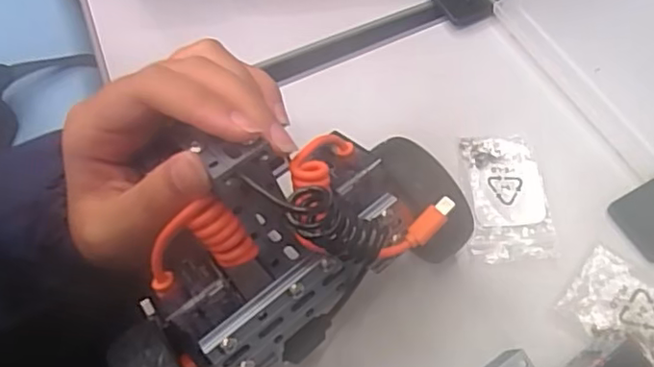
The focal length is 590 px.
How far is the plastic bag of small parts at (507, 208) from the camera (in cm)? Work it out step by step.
Edges: (500, 138), (514, 261)
True size ≈ 7.0 cm
Apparent size = √((514 − 500)² + (261 − 138)²) = 124 px
Depth = focal length × true size ÷ apparent size = 590 × 7.0 ÷ 124 = 33.3 cm
